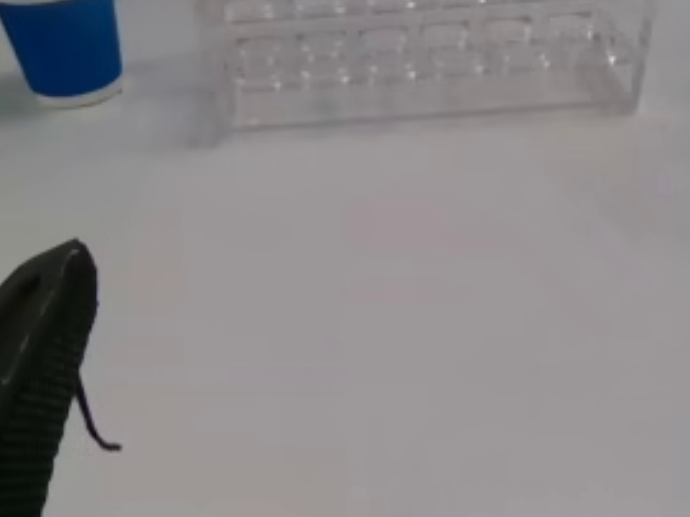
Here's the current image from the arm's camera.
The camera depth at the surface at (332, 16) is 43.5 cm.
The camera depth at the surface at (686, 515) is 25.9 cm.
The camera depth at the surface at (589, 126) is 45.4 cm.
The camera depth at the surface at (105, 80) is 50.8 cm.
